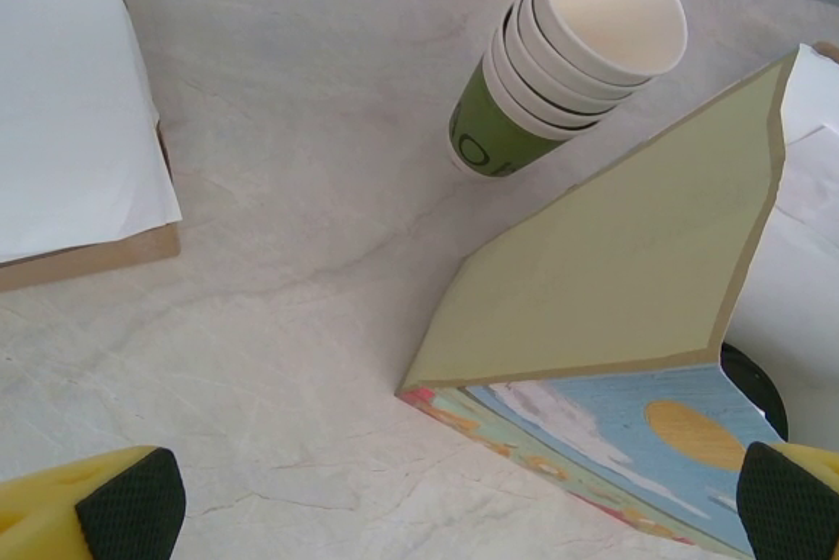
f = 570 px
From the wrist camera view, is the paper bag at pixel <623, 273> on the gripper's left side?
no
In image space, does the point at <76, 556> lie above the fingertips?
no
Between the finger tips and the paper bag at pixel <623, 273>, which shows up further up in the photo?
the paper bag at pixel <623, 273>
